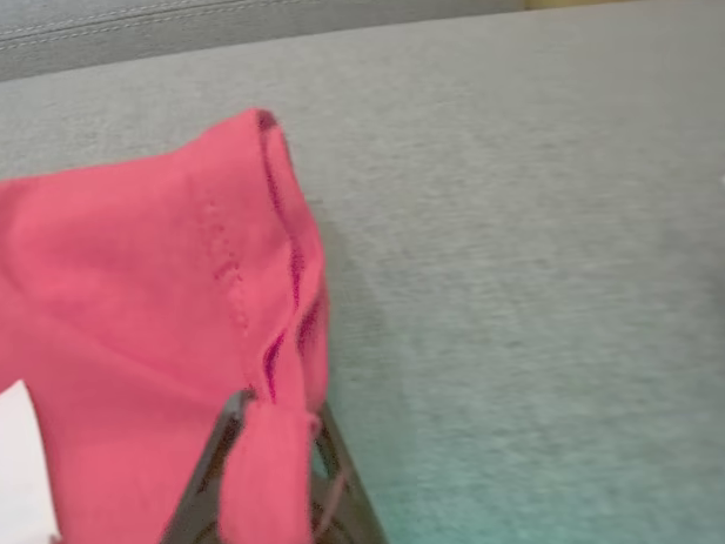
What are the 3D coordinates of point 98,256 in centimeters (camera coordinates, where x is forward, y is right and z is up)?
(11.6, -5.5, 0.4)

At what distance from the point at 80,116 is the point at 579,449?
0.183m

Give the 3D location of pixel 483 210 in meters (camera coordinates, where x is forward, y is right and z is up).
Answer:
(0.157, 0.030, 0.015)

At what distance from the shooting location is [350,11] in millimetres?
397

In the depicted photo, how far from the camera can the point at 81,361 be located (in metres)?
0.103

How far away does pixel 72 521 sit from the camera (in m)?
0.084

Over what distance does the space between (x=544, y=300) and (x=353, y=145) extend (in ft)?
0.249

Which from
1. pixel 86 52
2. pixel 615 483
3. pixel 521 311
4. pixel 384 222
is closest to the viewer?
pixel 615 483

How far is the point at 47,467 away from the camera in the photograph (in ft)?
0.294

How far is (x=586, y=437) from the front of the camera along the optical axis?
0.110m

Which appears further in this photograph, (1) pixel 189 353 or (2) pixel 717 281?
(2) pixel 717 281

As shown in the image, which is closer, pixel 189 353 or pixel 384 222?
pixel 189 353

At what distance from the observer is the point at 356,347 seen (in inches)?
4.78

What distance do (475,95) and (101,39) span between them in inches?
10.37

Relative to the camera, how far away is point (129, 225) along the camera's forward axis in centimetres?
11.6

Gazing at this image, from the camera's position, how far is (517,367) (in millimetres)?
121

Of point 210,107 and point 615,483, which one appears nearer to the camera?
point 615,483

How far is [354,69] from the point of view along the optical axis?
0.740 feet

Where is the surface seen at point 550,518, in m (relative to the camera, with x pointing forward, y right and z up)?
(0.098, 0.032, -0.042)

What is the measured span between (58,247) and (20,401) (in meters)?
0.036

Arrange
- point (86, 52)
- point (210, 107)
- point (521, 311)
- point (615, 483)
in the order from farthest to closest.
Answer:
1. point (86, 52)
2. point (210, 107)
3. point (521, 311)
4. point (615, 483)

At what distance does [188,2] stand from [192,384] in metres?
0.334

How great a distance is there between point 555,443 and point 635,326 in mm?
36
